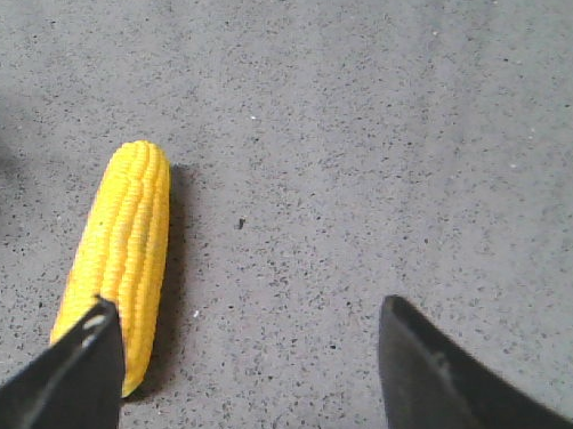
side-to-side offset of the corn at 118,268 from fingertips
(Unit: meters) left: 0.06 m
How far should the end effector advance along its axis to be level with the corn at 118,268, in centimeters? around 15 cm
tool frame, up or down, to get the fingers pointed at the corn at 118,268 down
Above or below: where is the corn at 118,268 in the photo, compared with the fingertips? above
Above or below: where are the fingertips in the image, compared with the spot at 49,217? below
